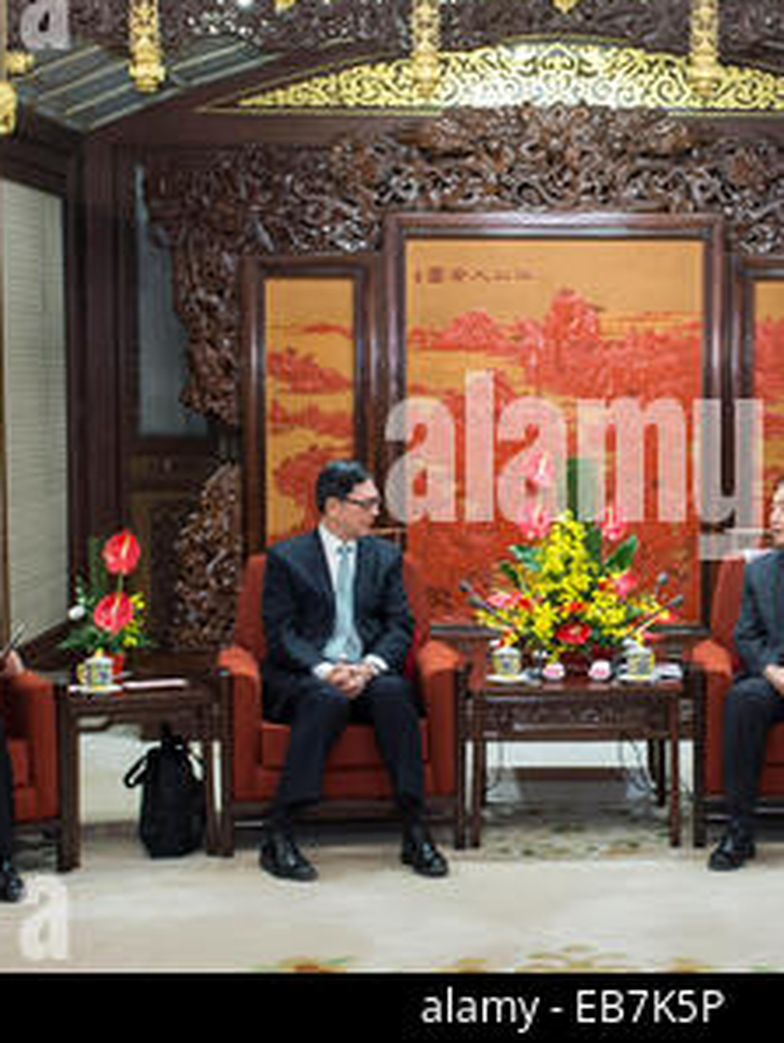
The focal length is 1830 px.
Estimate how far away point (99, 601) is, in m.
5.16
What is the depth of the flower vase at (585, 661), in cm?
538.3
